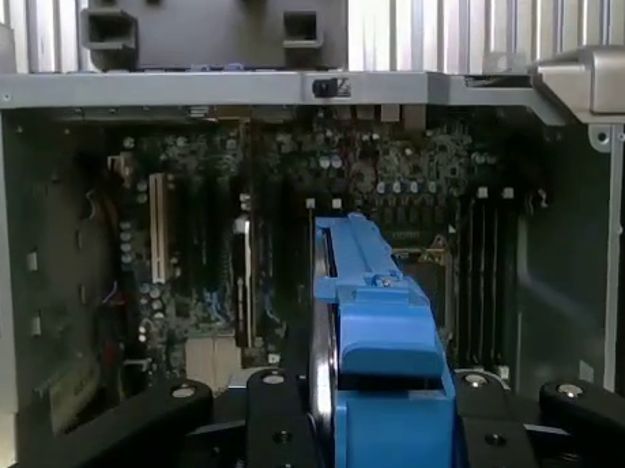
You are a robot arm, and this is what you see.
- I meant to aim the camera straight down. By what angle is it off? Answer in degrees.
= 9
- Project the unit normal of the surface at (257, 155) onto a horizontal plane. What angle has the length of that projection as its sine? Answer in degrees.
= 3
